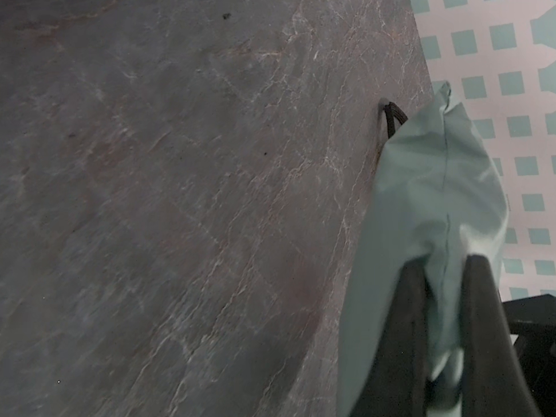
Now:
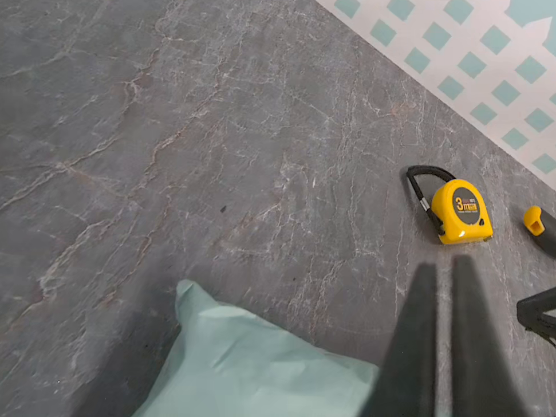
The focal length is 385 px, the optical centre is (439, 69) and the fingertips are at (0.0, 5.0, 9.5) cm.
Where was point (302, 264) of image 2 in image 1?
[278, 141]
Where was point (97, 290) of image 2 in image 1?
[32, 8]
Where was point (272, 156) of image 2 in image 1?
out of view
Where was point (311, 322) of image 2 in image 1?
[264, 215]
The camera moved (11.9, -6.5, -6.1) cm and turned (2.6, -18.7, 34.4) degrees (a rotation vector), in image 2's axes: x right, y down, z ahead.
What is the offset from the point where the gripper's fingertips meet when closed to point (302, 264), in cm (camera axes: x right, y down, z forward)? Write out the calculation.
Match in image 1: (278, 141)
Lens distortion: small
With the camera's turn undone = (278, 141) rotated by (-2.6, 18.7, -34.4) degrees = (473, 193)
Disparity in x = 473 - 302 = 171 px
Pixels from centre = 473 - 439 = 34 px
Depth = (focal length · move right - pixels from centre · move ahead) / disparity = (385 · 11.9 - 34 · (-6.1)) / 171 = (4581.5 - (-207.4)) / 171 = 4788.9 / 171 = 28.0 cm
Right of the camera ≈ -10.0 cm
Down from the camera ≈ 13.3 cm
Offset = (right, down, depth) - fingertips = (-10.0, 13.3, 28.0) - (0.0, 5.0, 9.5) = (-10.0, 8.3, 18.5) cm
Between the fingers? no
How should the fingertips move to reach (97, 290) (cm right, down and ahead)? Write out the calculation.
Match in image 1: (32, 8)
Lens distortion: small
With the camera's turn undone = (32, 8) rotated by (-2.6, 18.7, -34.4) degrees = (260, 193)
Disparity in x = 260 - 97 = 163 px
Pixels from centre = 260 - 439 = -179 px
Depth = (focal length · move right - pixels from centre · move ahead) / disparity = (385 · 11.9 - (-179) · (-6.1)) / 163 = (4581.5 - 1091.9) / 163 = 3489.6 / 163 = 21.4 cm
Right of the camera ≈ -19.1 cm
Down from the camera ≈ 11.6 cm
Offset = (right, down, depth) - fingertips = (-19.1, 11.6, 21.4) - (0.0, 5.0, 9.5) = (-19.1, 6.6, 11.9) cm
Between the fingers? no
